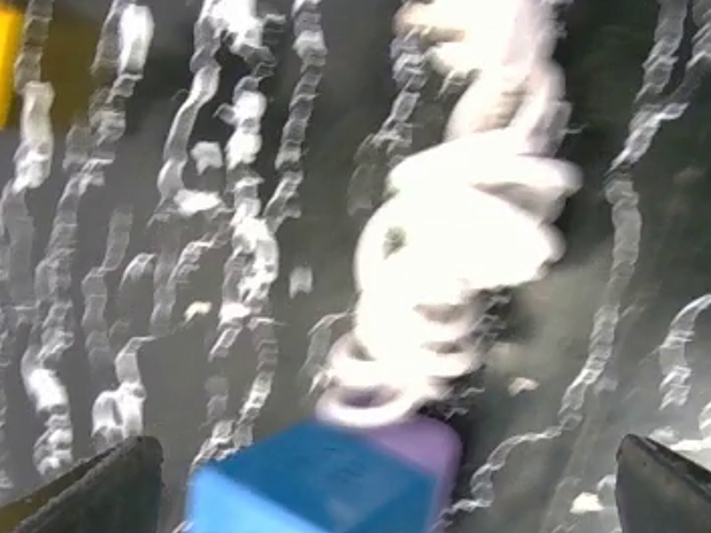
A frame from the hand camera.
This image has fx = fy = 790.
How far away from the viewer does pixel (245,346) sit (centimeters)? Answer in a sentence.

Looking through the camera, pixel (245,346) is about 35.1 cm away.

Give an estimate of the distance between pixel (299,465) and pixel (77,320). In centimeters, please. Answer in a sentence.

The real-world distance between pixel (299,465) and pixel (77,320) is approximately 20.1 cm.

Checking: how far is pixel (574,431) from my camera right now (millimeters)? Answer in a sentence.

Seen from the camera, pixel (574,431) lies at a depth of 275 mm.

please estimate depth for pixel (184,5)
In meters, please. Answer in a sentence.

Pixel (184,5) appears at a camera distance of 0.348 m.

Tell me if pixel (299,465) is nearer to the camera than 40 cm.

yes

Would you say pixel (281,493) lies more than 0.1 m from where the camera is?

yes

